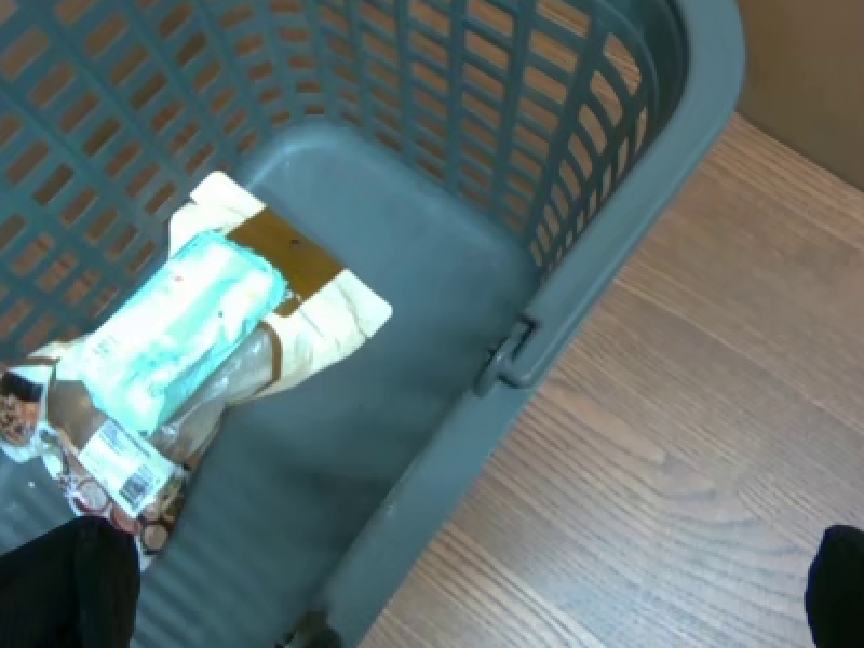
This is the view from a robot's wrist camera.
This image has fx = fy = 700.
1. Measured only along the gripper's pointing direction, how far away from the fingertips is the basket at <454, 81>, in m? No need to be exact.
around 0.32 m
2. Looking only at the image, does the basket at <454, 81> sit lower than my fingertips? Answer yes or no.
no
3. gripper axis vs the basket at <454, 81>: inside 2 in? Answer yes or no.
yes
